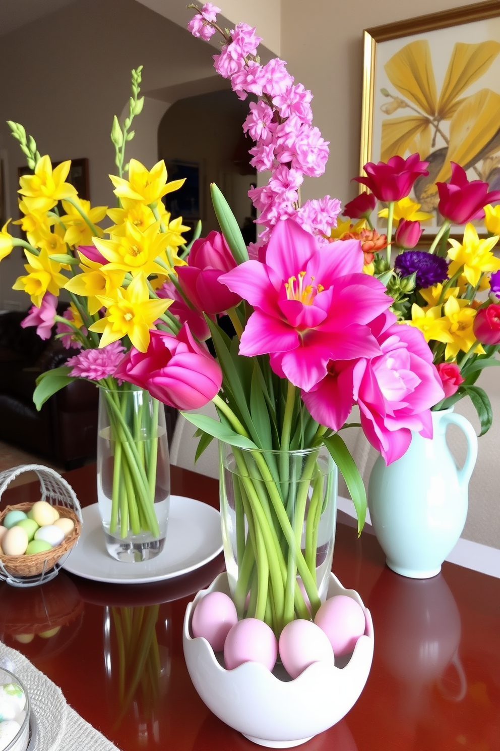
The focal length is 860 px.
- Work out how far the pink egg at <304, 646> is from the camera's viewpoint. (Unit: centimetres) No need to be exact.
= 87
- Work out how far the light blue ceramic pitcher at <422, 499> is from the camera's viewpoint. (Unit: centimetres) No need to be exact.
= 115
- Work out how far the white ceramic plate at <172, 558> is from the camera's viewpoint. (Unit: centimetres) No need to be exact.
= 125
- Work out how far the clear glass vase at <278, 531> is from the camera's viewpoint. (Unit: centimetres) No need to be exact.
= 90
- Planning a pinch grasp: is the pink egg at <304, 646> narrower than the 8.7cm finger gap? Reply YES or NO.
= YES
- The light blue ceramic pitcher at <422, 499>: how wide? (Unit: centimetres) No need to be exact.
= 14
